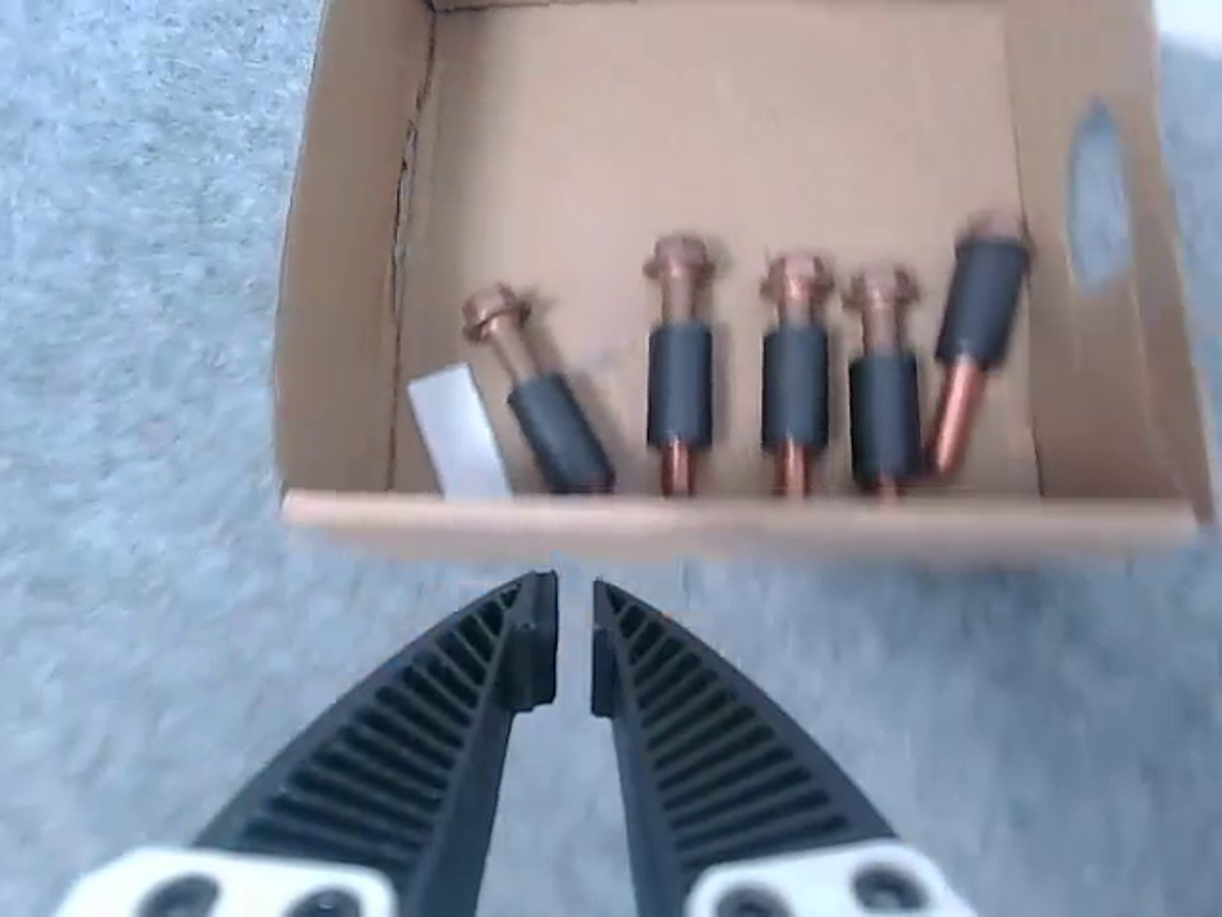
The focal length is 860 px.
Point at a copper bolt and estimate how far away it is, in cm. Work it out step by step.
Location: (493, 314)
Edges: (473, 296), (534, 357)
Apparent span = √((534 − 473)² + (357 − 296)²) = 86 px
Actual span ≈ 2.4 cm
Distance = focal length × actual span ÷ apparent span = 860 × 2.4 ÷ 86 = 24.0 cm
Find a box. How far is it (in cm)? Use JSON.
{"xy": [489, 142], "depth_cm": 26.7}
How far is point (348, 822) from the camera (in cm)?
8.4
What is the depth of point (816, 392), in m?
0.231
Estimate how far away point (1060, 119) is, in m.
0.236
